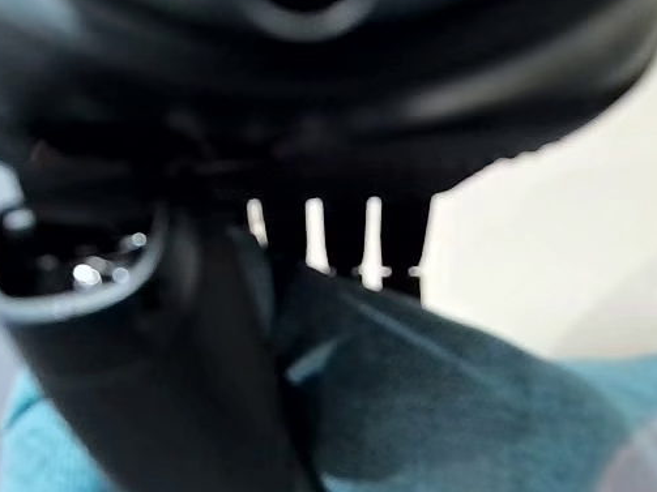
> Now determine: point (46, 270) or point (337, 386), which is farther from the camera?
point (337, 386)
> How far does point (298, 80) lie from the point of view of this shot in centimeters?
5
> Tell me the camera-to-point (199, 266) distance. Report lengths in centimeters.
6
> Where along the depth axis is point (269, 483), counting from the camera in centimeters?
8
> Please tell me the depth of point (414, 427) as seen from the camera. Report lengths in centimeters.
8
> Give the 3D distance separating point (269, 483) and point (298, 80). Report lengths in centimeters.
7
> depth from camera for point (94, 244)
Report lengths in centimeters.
7
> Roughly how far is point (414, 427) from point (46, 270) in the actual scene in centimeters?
8
